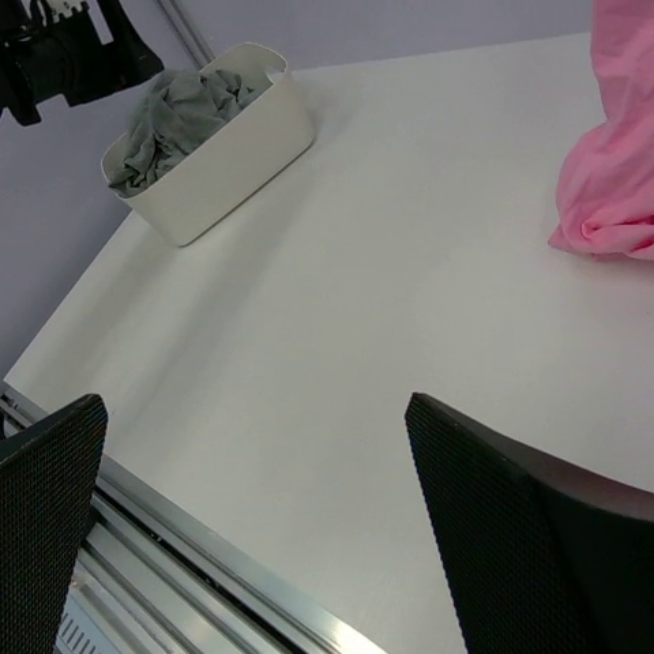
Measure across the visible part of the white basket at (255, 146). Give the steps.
True size: about 27.1 cm
Edges: (134, 209), (292, 77)
Size in pixels = sqrt((292 - 134)^2 + (209 - 77)^2) = 206 px
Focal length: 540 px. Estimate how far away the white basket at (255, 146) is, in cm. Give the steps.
Distance = focal length * true size / size in pixels = 540 * 27.1 / 206 = 71.0 cm
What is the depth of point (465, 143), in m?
0.623
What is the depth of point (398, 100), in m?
0.732
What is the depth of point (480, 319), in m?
0.489
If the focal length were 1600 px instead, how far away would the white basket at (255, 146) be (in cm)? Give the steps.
Distance = focal length * true size / size in pixels = 1600 * 27.1 / 206 = 210.5 cm
